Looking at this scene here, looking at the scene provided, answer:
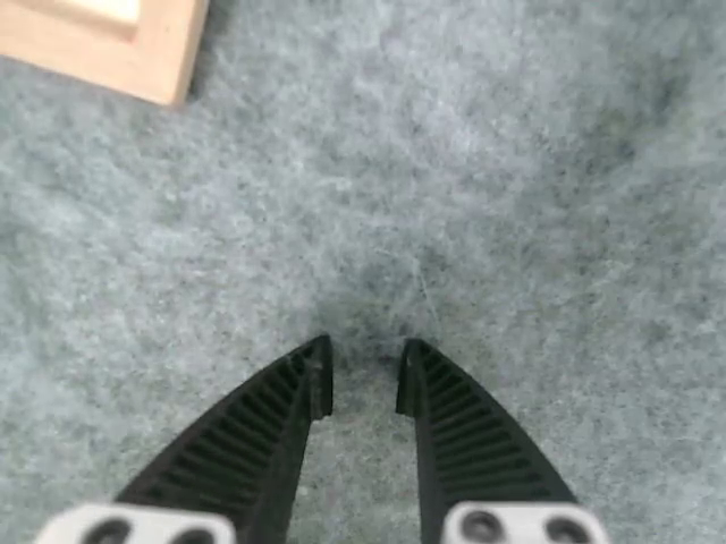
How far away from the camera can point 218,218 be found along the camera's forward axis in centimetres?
11.1

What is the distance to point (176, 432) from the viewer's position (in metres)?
0.123

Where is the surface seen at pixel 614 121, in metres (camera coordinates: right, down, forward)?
(0.052, -0.032, 0.111)

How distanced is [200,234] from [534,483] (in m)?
0.082

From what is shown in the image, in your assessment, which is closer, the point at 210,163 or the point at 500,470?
the point at 500,470

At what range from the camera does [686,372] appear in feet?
0.414

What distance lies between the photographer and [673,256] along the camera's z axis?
0.118 meters

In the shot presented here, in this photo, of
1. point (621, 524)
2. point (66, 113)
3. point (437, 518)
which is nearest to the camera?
point (437, 518)

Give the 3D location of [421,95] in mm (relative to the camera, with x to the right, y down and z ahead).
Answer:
(10, -37, 108)

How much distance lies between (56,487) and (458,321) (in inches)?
4.16

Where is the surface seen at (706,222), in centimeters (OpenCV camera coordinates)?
(7.5, -1.1, 11.7)

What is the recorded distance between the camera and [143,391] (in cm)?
12.0

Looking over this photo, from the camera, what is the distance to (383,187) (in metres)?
0.112

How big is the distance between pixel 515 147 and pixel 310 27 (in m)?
0.049

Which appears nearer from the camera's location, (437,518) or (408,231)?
(437,518)

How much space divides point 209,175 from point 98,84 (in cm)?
2.5

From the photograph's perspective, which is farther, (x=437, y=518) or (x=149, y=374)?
(x=149, y=374)

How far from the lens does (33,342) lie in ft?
0.377

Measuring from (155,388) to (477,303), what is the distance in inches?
3.05

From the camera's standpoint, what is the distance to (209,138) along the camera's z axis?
10.7 centimetres

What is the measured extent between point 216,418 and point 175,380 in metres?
0.033

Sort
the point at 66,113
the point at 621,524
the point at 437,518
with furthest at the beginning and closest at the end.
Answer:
the point at 621,524
the point at 66,113
the point at 437,518

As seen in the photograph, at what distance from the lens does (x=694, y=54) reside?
10.8cm
